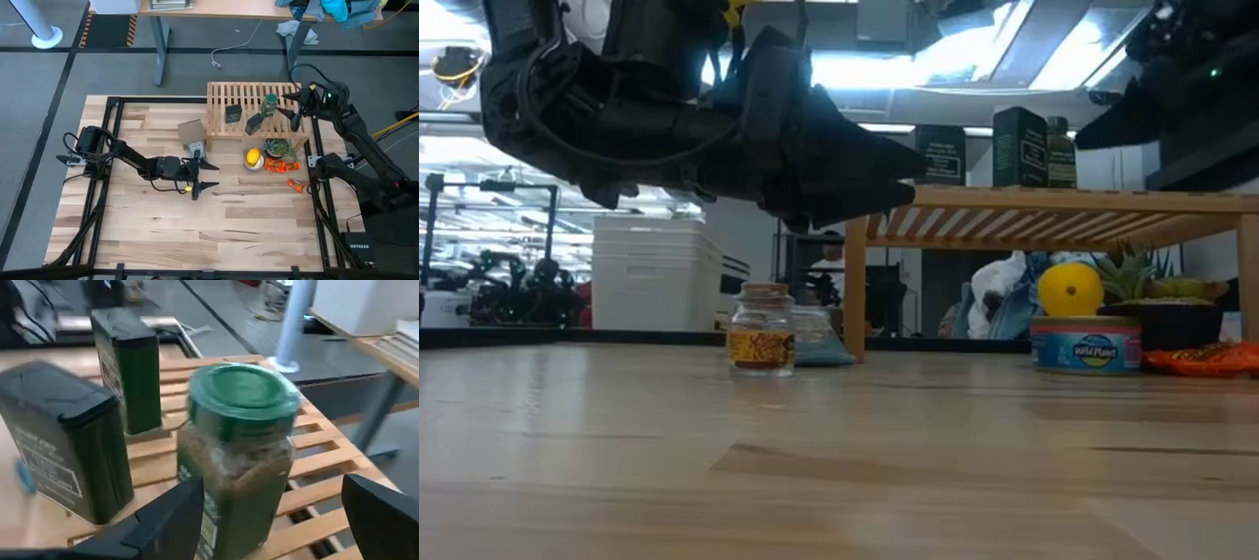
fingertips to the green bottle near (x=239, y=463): 18 mm
